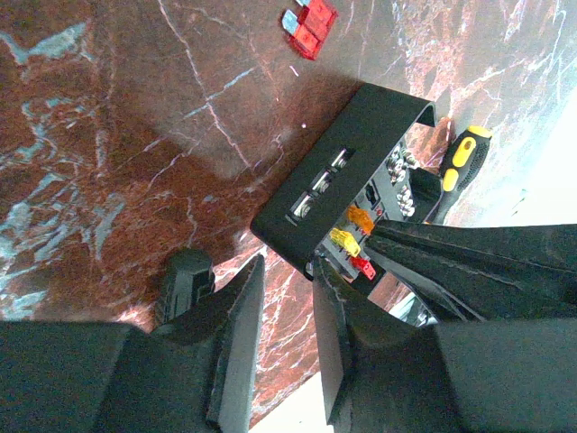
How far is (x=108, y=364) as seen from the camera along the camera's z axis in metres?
0.033

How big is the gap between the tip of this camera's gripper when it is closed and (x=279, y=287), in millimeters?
45

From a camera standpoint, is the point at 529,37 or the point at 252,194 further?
the point at 529,37

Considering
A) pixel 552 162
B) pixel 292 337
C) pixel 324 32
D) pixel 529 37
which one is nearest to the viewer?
pixel 324 32

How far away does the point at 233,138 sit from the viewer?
0.400 ft

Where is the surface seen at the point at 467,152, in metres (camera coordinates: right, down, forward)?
(0.129, -0.047, 0.254)

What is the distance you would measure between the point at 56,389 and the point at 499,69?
0.322m

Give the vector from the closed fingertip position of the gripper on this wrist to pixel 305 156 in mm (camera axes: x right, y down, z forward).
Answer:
(13, -44, 4)

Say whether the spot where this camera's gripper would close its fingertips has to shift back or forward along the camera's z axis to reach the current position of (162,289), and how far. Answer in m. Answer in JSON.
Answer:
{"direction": "back", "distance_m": 0.028}

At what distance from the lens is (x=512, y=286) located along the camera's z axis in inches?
3.91

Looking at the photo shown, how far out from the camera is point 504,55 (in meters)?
0.258

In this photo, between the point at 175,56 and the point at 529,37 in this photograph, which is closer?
the point at 175,56

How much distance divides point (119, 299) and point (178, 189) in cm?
4.4

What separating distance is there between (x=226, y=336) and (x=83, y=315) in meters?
0.069

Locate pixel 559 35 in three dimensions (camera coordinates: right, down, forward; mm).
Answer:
(253, -171, 329)

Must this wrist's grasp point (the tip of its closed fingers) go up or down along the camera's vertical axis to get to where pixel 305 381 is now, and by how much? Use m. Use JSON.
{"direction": "down", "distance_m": 0.118}

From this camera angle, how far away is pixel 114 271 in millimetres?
114

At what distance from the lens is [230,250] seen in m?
0.149

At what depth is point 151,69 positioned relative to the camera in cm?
9.2

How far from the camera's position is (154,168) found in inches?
4.19

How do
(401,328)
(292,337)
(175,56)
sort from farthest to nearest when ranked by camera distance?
(292,337) → (175,56) → (401,328)

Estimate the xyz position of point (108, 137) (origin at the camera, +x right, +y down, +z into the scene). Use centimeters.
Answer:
(-4.8, -2.1, 9.3)

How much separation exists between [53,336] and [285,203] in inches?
4.47

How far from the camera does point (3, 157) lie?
0.259ft

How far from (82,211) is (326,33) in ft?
0.321

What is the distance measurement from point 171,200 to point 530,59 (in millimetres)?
339

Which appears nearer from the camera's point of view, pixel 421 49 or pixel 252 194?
pixel 252 194
